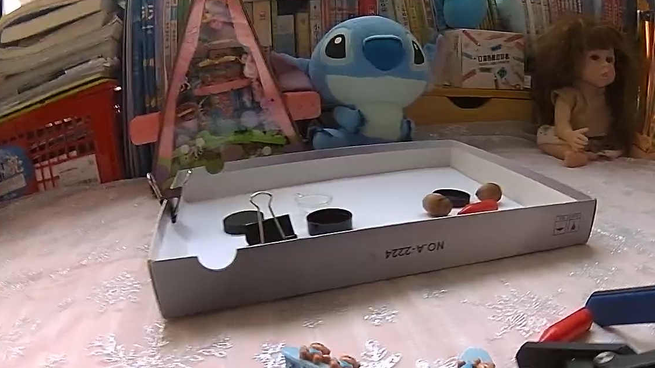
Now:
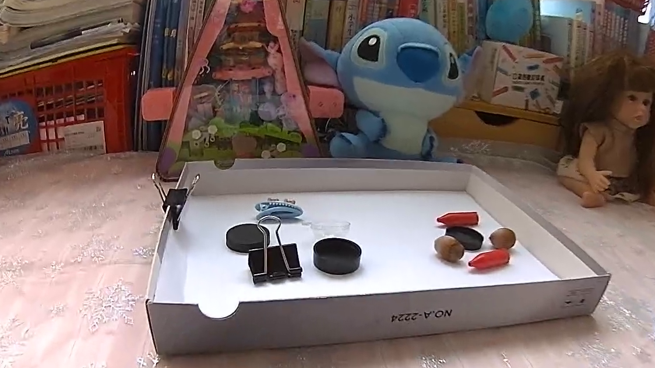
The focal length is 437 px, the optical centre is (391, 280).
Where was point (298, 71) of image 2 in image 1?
[274, 79]
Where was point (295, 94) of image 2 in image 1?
[274, 98]
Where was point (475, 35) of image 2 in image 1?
[436, 27]
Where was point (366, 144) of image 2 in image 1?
[347, 135]
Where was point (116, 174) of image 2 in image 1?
[113, 199]
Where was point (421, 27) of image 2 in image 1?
[382, 21]
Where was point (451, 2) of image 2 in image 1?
[408, 0]
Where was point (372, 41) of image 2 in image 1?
[338, 40]
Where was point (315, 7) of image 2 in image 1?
[281, 23]
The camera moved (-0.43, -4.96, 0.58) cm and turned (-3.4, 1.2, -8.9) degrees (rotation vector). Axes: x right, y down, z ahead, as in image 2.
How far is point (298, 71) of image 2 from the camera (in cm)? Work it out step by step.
Match in image 1: (274, 79)
Lens distortion: too large to triangulate
Depth ≈ 39.3 cm
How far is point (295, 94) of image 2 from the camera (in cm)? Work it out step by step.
Match in image 1: (274, 98)
Lens distortion: too large to triangulate
Depth ≈ 40.9 cm
